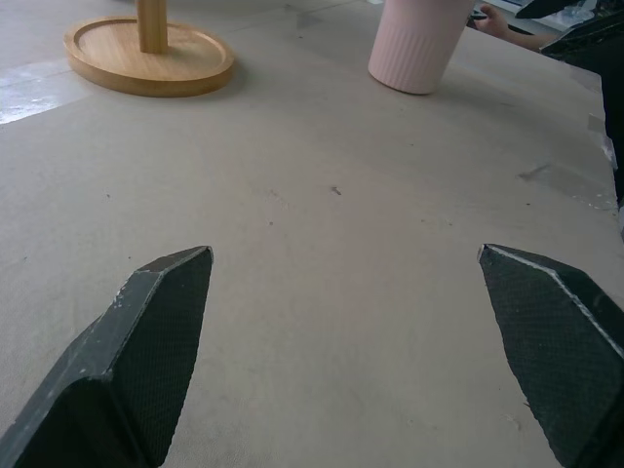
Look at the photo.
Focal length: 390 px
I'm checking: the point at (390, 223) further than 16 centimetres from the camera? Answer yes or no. yes
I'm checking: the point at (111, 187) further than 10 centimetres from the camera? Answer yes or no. yes
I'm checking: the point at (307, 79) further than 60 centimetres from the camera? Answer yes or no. no
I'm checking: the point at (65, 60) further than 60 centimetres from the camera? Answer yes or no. no
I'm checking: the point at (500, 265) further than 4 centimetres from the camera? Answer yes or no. yes
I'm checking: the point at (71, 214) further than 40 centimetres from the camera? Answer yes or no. no
